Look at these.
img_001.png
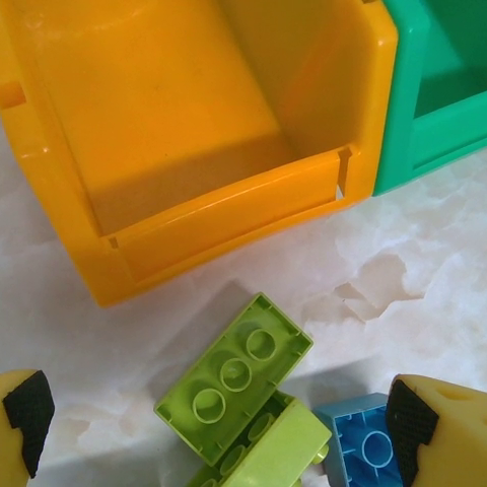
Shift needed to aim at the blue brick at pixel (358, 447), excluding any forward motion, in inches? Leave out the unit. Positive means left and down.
[-2.2, 2.6]
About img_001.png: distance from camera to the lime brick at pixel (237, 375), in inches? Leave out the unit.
6.4
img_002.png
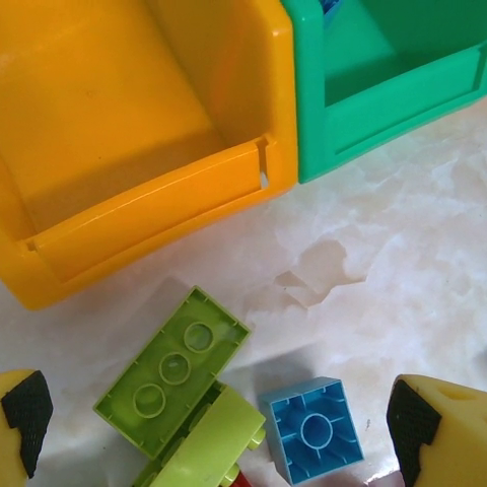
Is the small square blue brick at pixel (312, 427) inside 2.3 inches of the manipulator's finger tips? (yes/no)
No
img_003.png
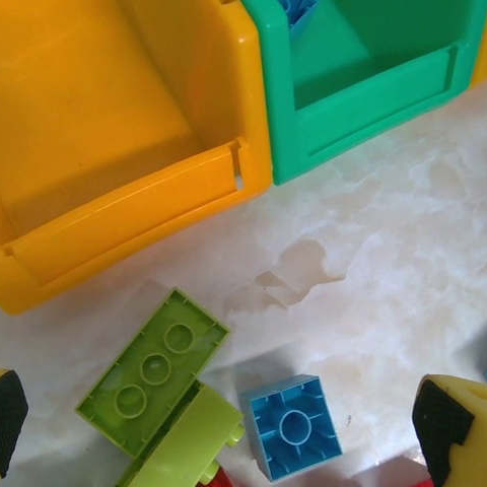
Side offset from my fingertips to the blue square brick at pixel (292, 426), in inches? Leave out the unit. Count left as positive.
-1.2
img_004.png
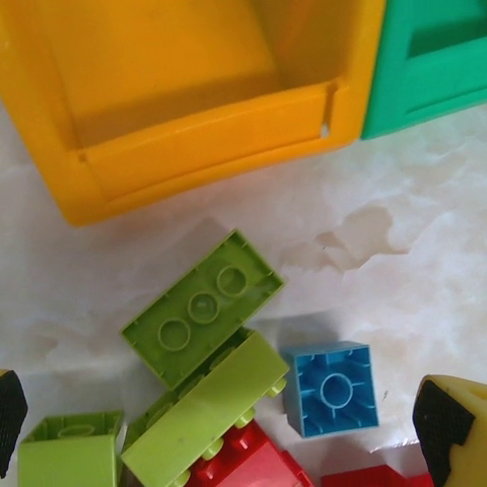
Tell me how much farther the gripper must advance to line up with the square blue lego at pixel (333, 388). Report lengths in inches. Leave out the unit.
2.0
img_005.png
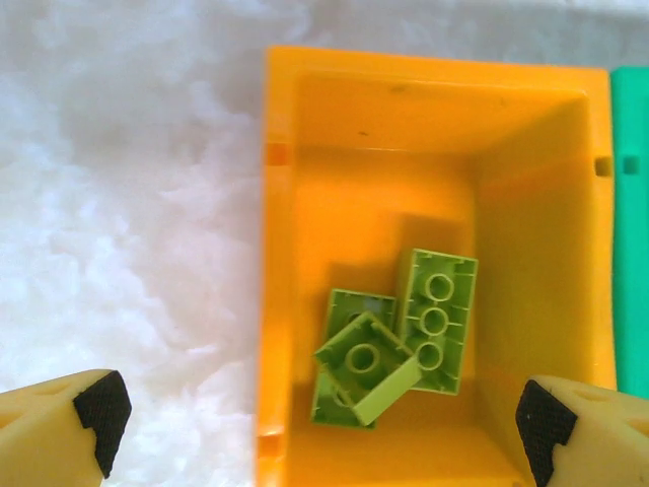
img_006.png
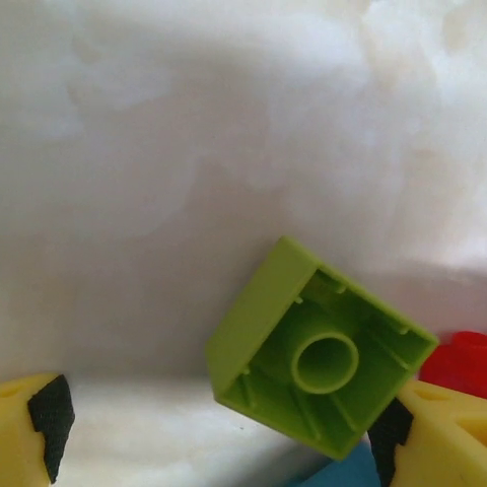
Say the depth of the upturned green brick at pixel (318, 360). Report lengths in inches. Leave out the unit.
3.2
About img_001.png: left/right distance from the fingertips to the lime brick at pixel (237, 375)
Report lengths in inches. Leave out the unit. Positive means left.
-0.3
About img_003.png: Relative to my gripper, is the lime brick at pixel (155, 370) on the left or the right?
left
